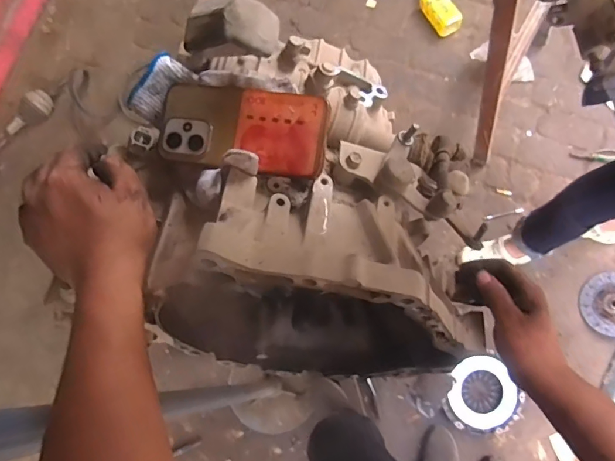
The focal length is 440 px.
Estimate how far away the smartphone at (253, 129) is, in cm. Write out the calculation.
Edges: (162, 121), (326, 138)
Real size across the line of sight ≈ 15.1 cm
Apparent size = √((326 − 162)² + (138 − 121)²) = 165 px
Depth = focal length × real size ÷ apparent size = 440 × 15.1 ÷ 165 = 40.3 cm
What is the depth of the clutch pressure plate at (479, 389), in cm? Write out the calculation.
Edges: (444, 399), (523, 399)
Real size across the line of sight ≈ 24.7 cm
Apparent size = 523 − 444 = 79 px
Depth = focal length × real size ÷ apparent size = 440 × 24.7 ÷ 79 = 137.6 cm
